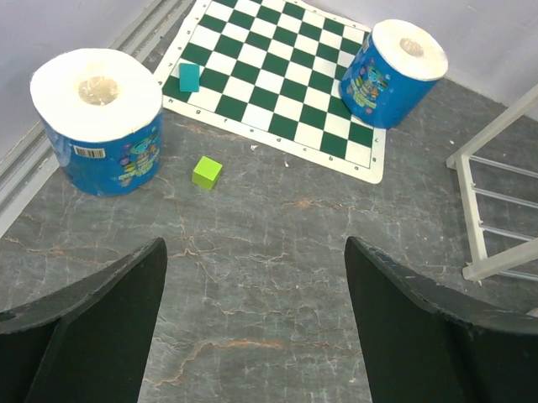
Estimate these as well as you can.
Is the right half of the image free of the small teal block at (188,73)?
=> Yes
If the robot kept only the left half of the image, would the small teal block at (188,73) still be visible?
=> Yes
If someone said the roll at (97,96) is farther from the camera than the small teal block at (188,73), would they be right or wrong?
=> Wrong
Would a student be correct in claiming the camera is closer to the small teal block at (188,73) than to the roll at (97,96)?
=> No
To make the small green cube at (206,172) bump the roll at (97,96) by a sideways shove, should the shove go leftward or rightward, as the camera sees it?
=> Leftward
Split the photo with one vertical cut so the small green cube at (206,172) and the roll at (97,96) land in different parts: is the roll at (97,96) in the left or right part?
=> Left
